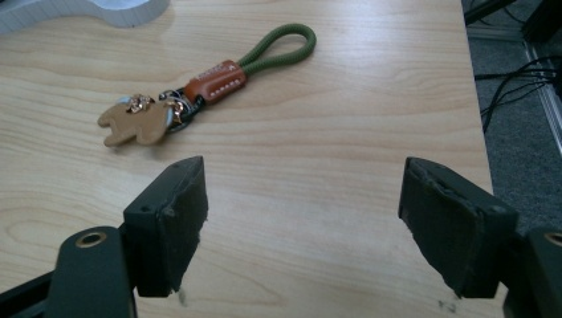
Give me the direct distance from the brown leather tag located at (222, 81) to the tan dog-shaped charm located at (139, 117). Report lengths in inches.
2.2 inches

What distance is the tan dog-shaped charm located at (139, 117) from the camera at? Report lengths in inches.
7.0 inches

How long would the brown leather tag located at (222, 81) be if I held it up to a ruler? Report lengths in inches.
1.6 inches

